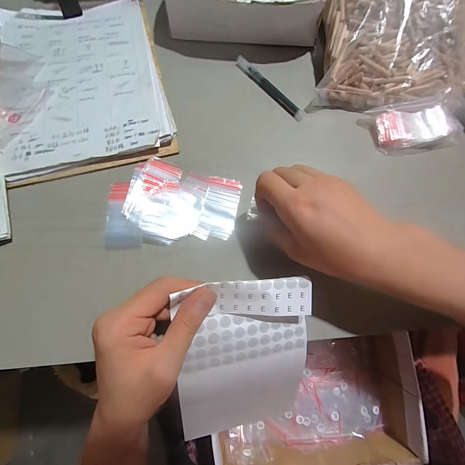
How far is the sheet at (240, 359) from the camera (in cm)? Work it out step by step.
Edges: (228, 281), (228, 430)
Real span parallel to the image plane ≈ 14.6 cm
Span in pixels = 430 − 281 = 149 px
Focal length ≈ 230 px
Distance from the camera = focal length × real span / span in pixels = 230 × 14.6 / 149 = 22.5 cm
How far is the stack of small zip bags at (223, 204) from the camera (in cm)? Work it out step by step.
Edges: (227, 179), (213, 237)
Real span parallel to the image plane ≈ 7.0 cm
Span in pixels = √((227 − 213)² + (237 − 179)²) = 60 px
Distance from the camera = focal length × real span / span in pixels = 230 × 7.0 / 60 = 26.8 cm
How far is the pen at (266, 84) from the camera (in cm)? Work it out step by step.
Edges: (236, 58), (302, 118)
Real span parallel to the image plane ≈ 12.9 cm
Span in pixels = √((302 − 236)² + (118 − 58)²) = 89 px
Distance from the camera = focal length × real span / span in pixels = 230 × 12.9 / 89 = 33.3 cm
